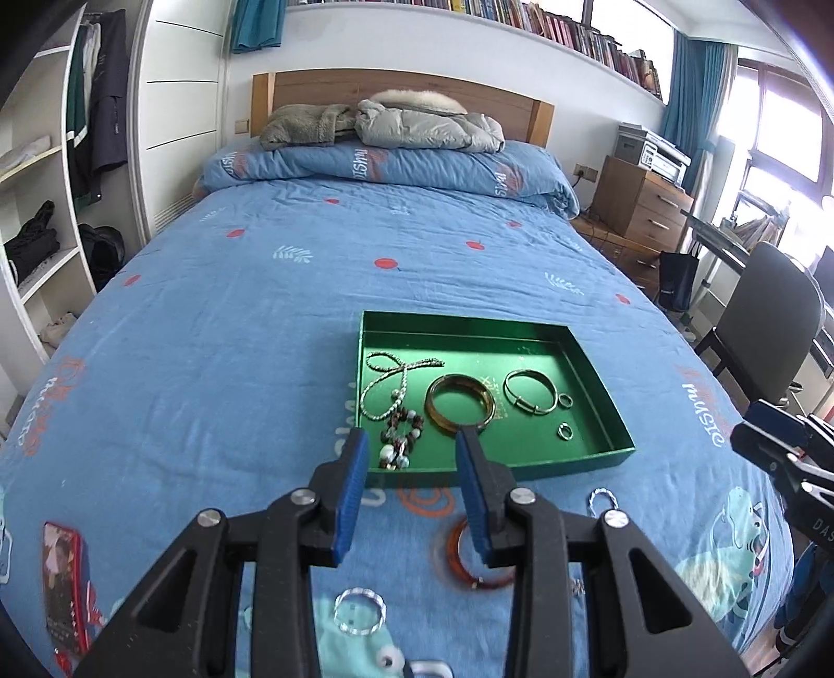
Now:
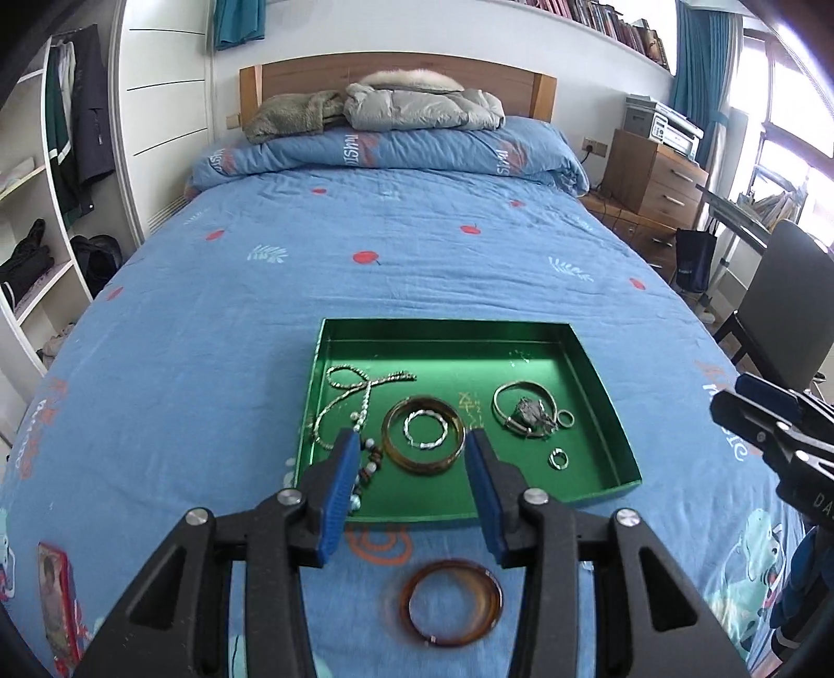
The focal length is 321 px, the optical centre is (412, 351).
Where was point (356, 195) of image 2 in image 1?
[368, 208]
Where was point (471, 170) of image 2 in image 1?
[471, 190]
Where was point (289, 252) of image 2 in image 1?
[314, 254]
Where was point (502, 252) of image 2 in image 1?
[504, 266]
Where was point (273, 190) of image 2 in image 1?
[286, 196]
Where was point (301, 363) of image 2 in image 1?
[339, 349]
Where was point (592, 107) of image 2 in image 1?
[585, 134]
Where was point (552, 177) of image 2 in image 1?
[545, 200]
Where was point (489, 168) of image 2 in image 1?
[488, 189]
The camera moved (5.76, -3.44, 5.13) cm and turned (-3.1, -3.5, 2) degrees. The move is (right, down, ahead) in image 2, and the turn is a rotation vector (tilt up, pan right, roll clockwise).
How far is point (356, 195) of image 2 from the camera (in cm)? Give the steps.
Same point in image 1: (368, 208)
Lens distortion: too large to triangulate
Depth ≈ 74.8 cm
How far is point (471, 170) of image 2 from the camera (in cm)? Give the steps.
Same point in image 1: (471, 190)
Lens distortion: too large to triangulate
Depth ≈ 100.5 cm
